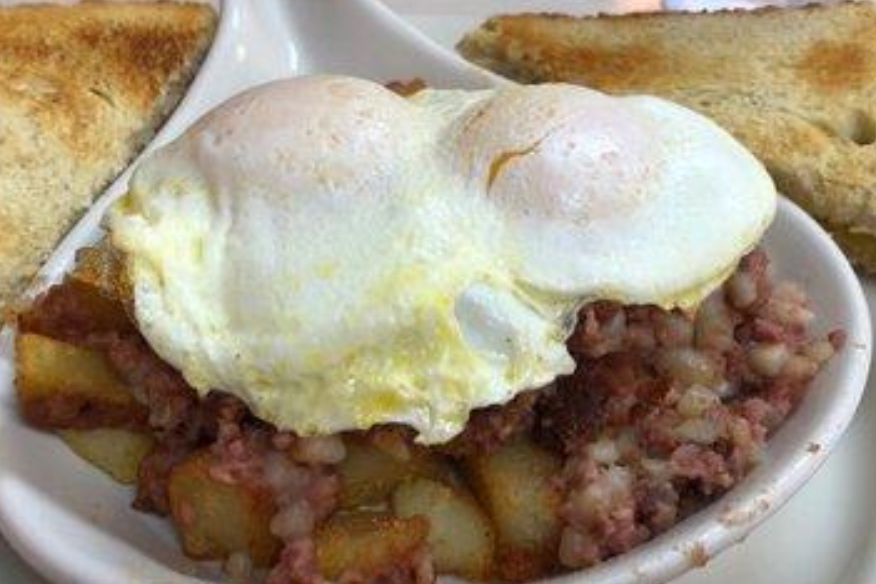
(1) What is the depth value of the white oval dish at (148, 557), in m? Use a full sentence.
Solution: Relative to the camera, the white oval dish at (148, 557) sits at a depth of 0.318 m.
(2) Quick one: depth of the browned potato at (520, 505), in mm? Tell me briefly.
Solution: The depth of the browned potato at (520, 505) is 317 mm.
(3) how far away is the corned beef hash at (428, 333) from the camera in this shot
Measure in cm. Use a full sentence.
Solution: In this image, the depth of the corned beef hash at (428, 333) is roughly 30.4 cm.
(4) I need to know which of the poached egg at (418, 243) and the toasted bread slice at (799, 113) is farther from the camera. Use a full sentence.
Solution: Of the poached egg at (418, 243) and the toasted bread slice at (799, 113), the one farther from the camera is the toasted bread slice.
